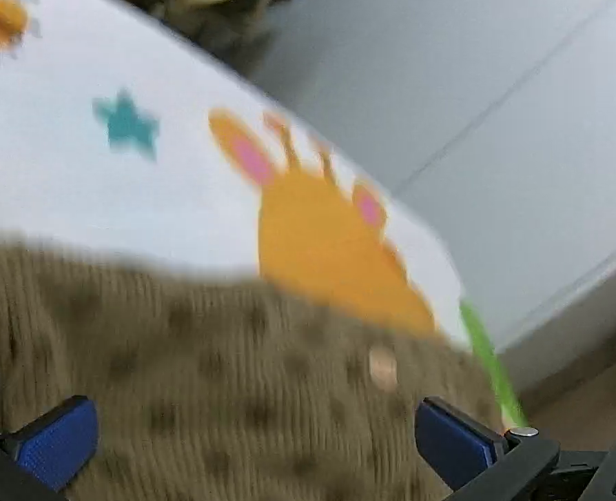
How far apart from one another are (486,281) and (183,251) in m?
0.73

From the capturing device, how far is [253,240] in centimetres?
29.0

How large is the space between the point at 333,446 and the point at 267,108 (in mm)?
292

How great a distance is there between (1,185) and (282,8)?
4.836 ft

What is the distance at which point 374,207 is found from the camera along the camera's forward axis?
42.9 cm

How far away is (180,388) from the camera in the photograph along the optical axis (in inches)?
5.75

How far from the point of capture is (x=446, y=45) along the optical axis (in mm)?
1029

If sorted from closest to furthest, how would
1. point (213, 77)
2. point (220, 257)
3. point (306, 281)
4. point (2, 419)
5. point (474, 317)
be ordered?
point (2, 419) → point (220, 257) → point (306, 281) → point (213, 77) → point (474, 317)

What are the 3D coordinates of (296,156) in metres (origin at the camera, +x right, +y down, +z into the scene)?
(-0.008, -0.070, 0.382)

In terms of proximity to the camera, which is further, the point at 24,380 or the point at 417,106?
the point at 417,106

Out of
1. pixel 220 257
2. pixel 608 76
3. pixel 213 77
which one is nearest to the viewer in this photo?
pixel 220 257

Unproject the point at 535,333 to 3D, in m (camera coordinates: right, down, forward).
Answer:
(0.395, 0.137, 0.823)

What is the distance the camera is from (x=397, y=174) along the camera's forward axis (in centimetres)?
106.0

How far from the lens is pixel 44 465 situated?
9.1 cm

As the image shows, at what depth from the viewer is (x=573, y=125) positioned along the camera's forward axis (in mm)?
801

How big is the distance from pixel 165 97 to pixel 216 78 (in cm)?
7.2

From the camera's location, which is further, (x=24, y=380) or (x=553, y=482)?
(x=24, y=380)

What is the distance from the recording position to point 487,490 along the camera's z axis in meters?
0.08

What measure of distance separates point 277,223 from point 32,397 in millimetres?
215

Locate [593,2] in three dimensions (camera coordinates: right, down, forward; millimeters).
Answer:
(553, -472, 793)

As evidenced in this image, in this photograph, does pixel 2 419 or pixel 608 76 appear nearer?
pixel 2 419

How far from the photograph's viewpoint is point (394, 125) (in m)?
1.09

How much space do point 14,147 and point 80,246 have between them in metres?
0.06
